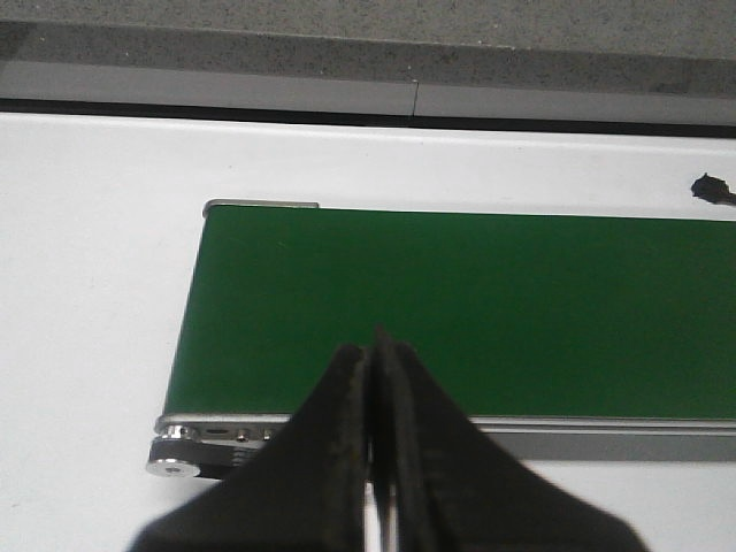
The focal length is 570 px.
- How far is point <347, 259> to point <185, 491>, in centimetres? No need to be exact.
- I get 17 cm.
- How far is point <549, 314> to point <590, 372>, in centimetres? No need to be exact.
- I get 4 cm.
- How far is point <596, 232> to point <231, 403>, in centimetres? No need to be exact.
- I get 27 cm.
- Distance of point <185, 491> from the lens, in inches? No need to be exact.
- It's 14 in away.
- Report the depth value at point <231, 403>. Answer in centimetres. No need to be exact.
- Estimated at 31 cm.
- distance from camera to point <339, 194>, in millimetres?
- Depth: 501 mm.
